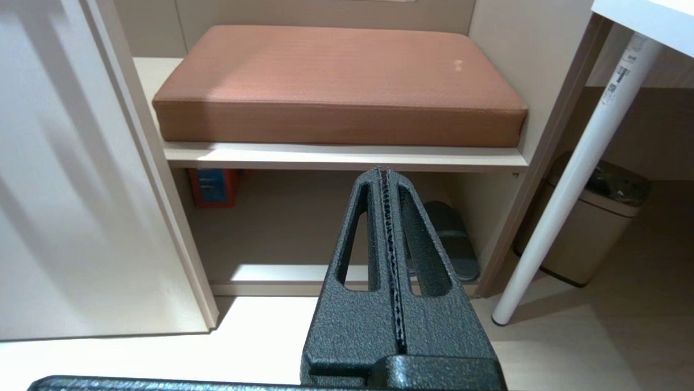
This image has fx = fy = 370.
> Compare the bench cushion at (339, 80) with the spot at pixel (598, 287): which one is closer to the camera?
The bench cushion at (339, 80) is the nearer one.
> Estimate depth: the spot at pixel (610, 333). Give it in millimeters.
It's 908 mm away.
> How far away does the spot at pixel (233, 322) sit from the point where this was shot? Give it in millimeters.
It's 893 mm away.
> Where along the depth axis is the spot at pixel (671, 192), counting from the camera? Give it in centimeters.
Depth: 137.5 cm.
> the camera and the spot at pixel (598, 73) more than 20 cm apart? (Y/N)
Y
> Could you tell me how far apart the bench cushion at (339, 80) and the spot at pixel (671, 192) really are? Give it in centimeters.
Close to 141.7 cm.
